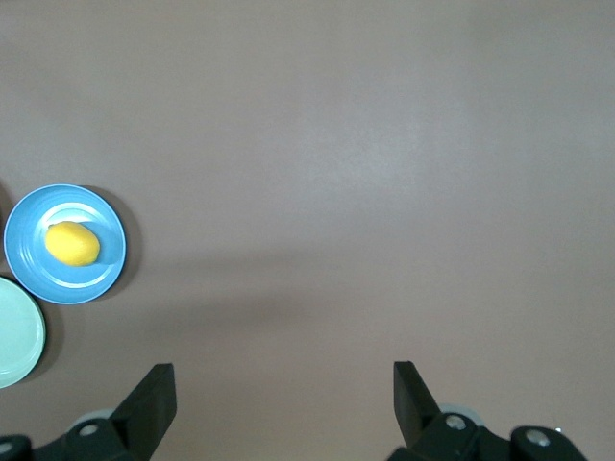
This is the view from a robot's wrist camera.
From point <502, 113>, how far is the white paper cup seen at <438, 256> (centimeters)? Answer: Can't see any white paper cup
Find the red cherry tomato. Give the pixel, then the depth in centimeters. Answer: Not found
